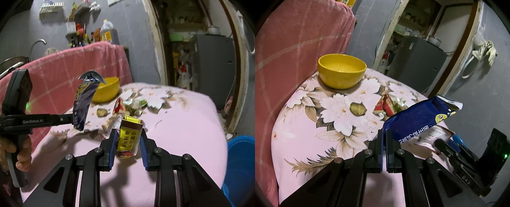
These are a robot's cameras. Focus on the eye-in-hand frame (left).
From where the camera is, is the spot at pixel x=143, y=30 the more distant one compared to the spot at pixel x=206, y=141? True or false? true
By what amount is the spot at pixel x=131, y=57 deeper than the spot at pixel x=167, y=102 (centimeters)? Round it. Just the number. 45
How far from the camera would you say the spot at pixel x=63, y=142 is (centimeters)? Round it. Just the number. 18
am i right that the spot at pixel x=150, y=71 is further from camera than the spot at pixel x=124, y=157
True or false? true
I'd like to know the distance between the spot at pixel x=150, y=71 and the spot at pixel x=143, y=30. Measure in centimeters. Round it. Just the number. 31
